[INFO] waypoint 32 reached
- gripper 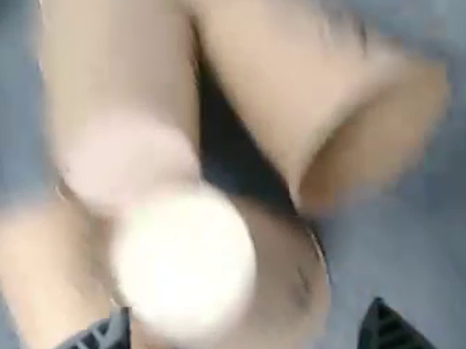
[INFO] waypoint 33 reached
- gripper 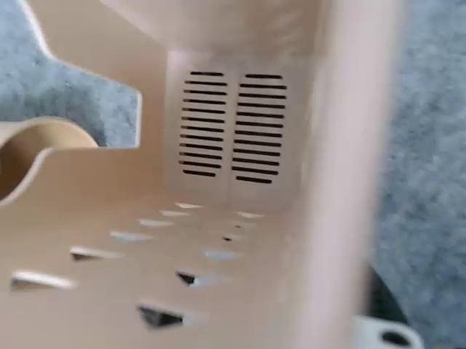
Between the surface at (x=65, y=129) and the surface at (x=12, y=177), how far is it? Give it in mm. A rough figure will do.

51 millimeters

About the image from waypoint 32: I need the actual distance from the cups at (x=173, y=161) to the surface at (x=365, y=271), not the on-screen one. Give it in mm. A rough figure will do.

103 millimeters

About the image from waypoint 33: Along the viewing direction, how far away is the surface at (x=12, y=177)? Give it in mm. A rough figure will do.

212 millimeters

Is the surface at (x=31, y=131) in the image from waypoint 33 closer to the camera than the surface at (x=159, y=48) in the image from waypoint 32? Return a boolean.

True

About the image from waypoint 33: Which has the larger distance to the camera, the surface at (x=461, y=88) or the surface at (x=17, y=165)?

The surface at (x=17, y=165)

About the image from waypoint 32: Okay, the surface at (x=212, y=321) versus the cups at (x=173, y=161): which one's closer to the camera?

The surface at (x=212, y=321)

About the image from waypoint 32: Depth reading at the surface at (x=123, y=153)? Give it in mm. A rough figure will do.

223 millimeters

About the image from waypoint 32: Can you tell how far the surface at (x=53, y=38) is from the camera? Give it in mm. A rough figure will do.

259 millimeters

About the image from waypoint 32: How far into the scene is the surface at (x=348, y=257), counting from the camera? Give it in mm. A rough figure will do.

279 millimeters

